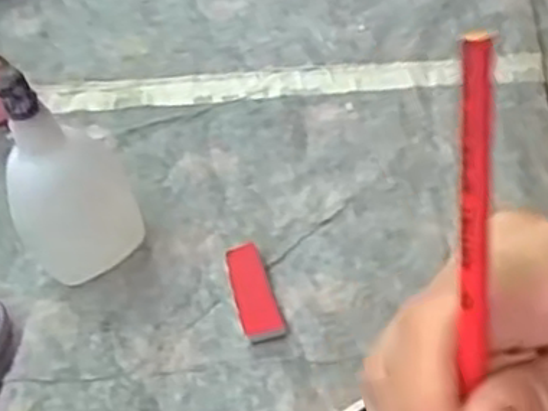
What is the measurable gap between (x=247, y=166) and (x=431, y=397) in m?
0.226

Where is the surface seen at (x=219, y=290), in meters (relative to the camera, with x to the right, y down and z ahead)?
(-0.021, 0.033, 0.354)

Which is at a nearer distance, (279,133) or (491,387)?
(491,387)

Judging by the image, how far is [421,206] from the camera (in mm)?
364

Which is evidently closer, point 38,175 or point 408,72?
point 38,175

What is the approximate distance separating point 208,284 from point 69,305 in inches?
2.15

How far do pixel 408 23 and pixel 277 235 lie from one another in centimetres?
14.5

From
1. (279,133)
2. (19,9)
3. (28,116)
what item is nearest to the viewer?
(28,116)

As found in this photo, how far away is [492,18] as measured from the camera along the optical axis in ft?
1.442

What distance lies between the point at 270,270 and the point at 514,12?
19.3 cm

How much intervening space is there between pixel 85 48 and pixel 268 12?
0.096 meters

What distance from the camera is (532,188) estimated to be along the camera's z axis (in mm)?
366

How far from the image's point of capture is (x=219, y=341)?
0.338 m

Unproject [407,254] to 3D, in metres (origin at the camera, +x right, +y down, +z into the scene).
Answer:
(0.053, 0.019, 0.350)

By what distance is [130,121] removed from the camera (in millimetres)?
423

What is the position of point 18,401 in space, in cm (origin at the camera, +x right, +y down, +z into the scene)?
(-9.2, 7.1, 33.2)

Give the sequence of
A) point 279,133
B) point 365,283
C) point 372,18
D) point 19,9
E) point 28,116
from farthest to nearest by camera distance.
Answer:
point 19,9 > point 372,18 > point 279,133 > point 365,283 > point 28,116

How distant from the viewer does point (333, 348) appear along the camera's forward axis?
1.072ft

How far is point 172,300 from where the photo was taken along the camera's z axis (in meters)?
0.354

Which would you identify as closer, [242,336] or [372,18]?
[242,336]

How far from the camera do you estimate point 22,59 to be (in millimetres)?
468

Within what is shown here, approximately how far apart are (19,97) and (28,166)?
3.0 cm

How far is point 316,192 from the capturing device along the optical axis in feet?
1.240
